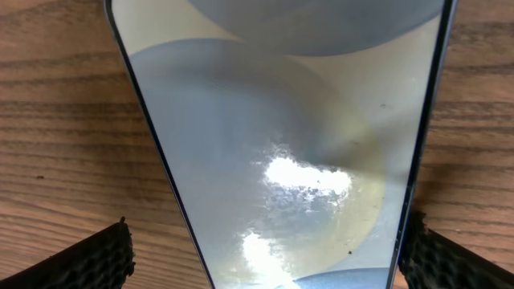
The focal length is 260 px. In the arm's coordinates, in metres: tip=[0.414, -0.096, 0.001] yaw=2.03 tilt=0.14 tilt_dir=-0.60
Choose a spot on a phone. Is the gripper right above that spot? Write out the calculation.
Phone: at (286, 84)
Spot straight below the gripper: (257, 223)
Offset right in the image ~ 0.007 m
Offset up in the image ~ 0.055 m
Image right, in the arm's axes = (cos(yaw), sin(yaw)) = (cos(2.03), sin(2.03)) = (-0.443, 0.896)
Image up, in the arm's axes = (-sin(yaw), cos(yaw)) = (-0.896, -0.443)
Move = offset right * image right + offset up * image up = 0.007 * (-0.443, 0.896) + 0.055 * (-0.896, -0.443) = (-0.052, -0.018) m
New position = tip + move = (0.414, -0.096) + (-0.052, -0.018) = (0.362, -0.114) m
Distance to move = sqrt((-0.052)**2 + (-0.018)**2) = 0.055 m
Lined up (within 0.02 m)? 0.055 >= 0.02, so no
